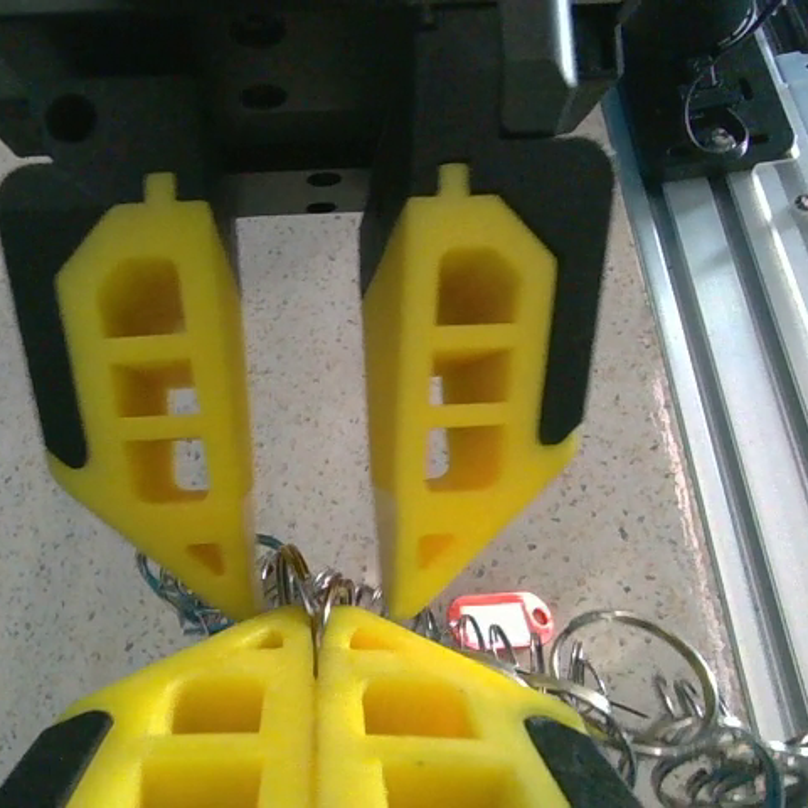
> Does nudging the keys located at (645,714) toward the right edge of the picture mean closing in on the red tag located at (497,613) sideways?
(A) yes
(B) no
B
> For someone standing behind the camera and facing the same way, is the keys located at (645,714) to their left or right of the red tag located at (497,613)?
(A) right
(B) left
A
